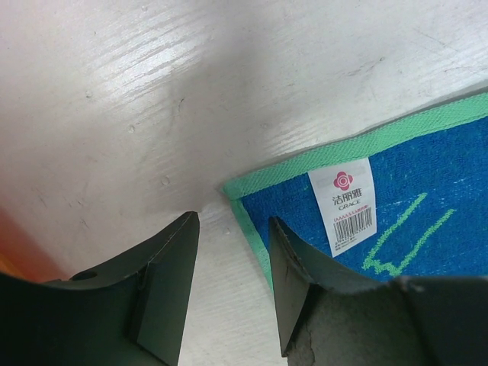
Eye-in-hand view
width (the small white tag seen at (343, 187)) (inches): 1.2
estimated depth of the small white tag seen at (343, 187) (inches): 6.1
